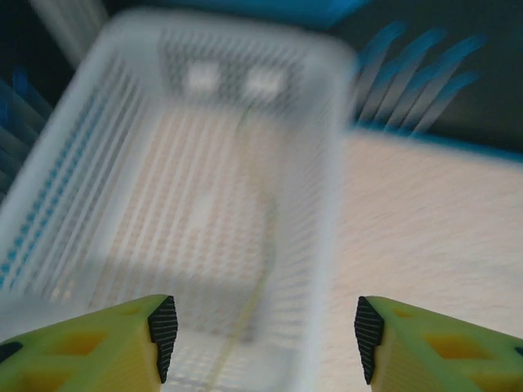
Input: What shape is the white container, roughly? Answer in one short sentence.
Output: It is roughly rectangular with rounded corners.
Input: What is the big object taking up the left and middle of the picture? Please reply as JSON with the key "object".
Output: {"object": "white plastic basket"}
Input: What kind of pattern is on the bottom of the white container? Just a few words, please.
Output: A grid of small holes
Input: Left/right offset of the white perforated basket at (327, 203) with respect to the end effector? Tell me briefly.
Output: About 50 mm to the right, I think.
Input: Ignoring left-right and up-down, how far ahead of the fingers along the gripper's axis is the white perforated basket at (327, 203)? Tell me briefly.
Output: Estimated 163 mm.
